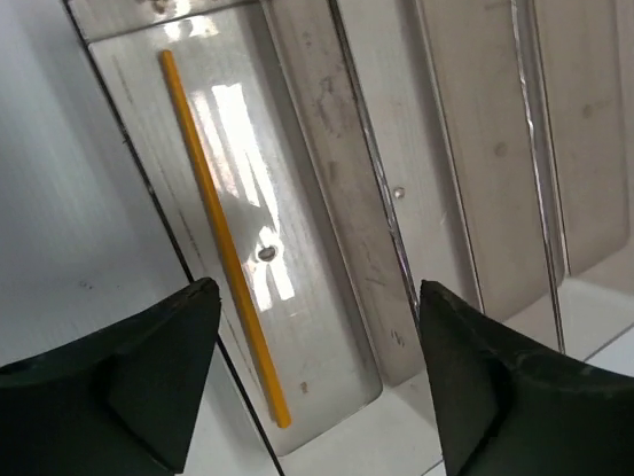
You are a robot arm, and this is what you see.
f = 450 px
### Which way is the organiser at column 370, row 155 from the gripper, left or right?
Hmm, right.

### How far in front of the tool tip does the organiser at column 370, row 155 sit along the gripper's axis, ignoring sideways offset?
Still 5.0 cm.

